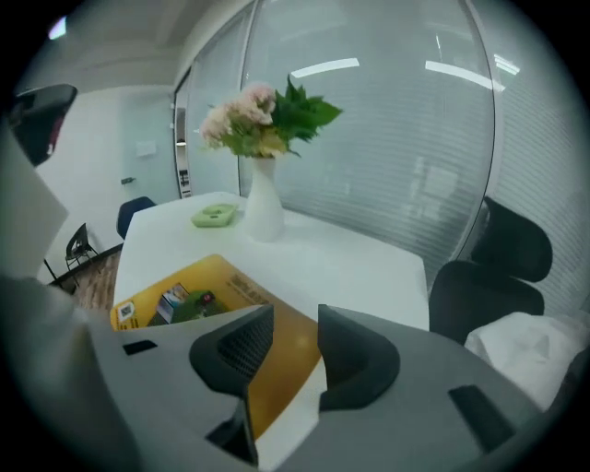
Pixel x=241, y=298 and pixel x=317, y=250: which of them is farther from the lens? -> pixel x=317, y=250
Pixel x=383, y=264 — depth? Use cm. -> roughly 30.7 cm
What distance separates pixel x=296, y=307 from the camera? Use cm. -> roughly 20.5 cm
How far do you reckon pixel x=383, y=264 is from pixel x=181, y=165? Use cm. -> roughly 278.5 cm
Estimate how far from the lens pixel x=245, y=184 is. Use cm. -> roughly 76.7 cm
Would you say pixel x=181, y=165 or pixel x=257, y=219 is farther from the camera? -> pixel x=181, y=165
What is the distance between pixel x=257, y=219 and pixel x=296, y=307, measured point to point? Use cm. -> roughly 22.6 cm
